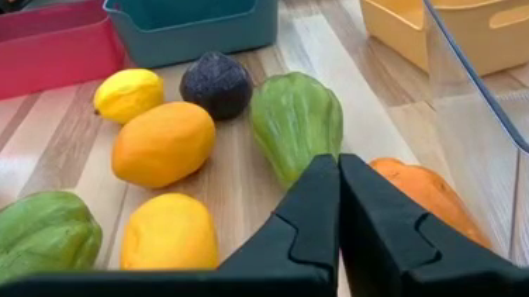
> Were the wrist camera rolled upside down about its lens axis, would the green squash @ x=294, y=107 show up to the left or right of the yellow fruit @ x=169, y=242?
Left.
> Does moving the yellow fruit @ x=169, y=242 to the image centre require decreasing its x-coordinate?
No.
> Compared with the green squash, does the yellow fruit @ x=169, y=242 have more room between it and the photo's top edge?
Yes.
